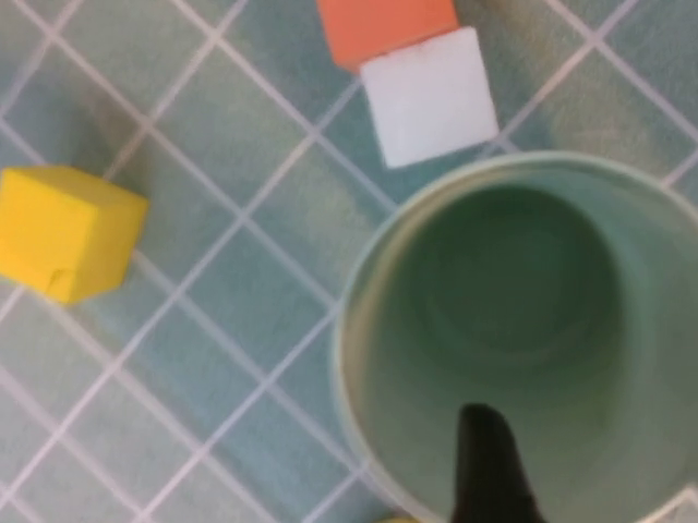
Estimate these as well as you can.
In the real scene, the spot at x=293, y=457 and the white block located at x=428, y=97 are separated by 143 mm, point to point.
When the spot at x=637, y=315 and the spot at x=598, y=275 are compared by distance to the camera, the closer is the spot at x=637, y=315.
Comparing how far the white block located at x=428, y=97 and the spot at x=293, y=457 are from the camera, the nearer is the white block located at x=428, y=97.
